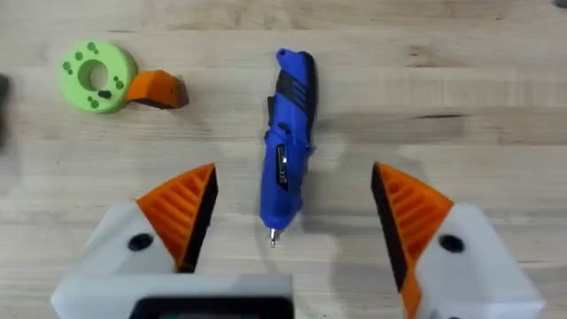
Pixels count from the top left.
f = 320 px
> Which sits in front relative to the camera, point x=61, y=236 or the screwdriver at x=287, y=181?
The screwdriver at x=287, y=181.
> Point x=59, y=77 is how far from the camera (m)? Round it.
0.41 m.
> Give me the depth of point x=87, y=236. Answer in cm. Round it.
41 cm.
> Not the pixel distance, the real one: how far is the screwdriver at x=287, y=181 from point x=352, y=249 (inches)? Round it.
5 in.
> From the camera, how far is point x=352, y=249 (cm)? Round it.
40 cm.
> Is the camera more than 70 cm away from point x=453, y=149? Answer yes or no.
No.
